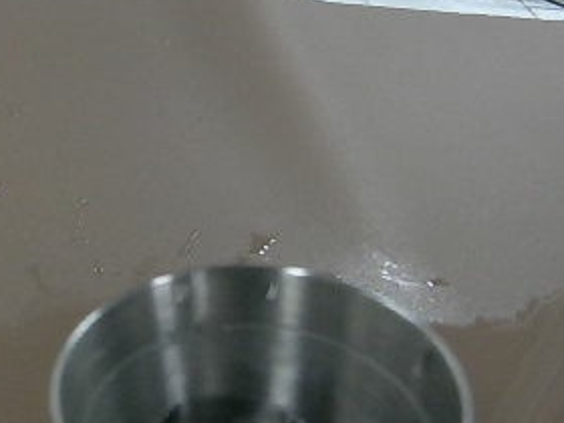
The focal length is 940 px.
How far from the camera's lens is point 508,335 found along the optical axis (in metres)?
0.360

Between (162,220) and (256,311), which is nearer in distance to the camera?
(256,311)

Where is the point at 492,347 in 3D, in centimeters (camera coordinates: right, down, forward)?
(7.5, 4.9, 35.3)

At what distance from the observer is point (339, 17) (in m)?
0.542

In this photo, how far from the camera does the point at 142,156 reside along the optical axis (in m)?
0.392

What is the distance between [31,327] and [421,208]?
0.597ft

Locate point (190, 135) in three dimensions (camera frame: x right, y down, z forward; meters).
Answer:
(-0.041, -0.033, 0.413)

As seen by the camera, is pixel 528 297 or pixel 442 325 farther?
pixel 528 297

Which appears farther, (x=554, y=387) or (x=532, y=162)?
(x=532, y=162)

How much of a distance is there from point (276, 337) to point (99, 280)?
134 mm

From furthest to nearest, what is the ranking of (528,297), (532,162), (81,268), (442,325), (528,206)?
(532,162) → (528,206) → (528,297) → (442,325) → (81,268)

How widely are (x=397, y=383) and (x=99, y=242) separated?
17.1 centimetres

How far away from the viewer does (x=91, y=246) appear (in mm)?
341

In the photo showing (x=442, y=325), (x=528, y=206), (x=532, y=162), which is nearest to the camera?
(x=442, y=325)

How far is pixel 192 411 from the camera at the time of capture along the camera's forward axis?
0.207m

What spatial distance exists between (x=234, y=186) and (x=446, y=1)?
0.534 metres

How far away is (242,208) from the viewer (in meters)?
0.381

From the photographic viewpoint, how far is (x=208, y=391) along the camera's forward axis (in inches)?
8.21

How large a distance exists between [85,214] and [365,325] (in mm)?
178

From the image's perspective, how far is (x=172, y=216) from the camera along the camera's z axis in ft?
1.201

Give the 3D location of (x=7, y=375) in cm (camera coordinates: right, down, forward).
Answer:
(-8.5, 5.1, 28.6)

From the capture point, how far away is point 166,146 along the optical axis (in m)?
0.402

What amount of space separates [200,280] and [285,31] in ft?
1.056
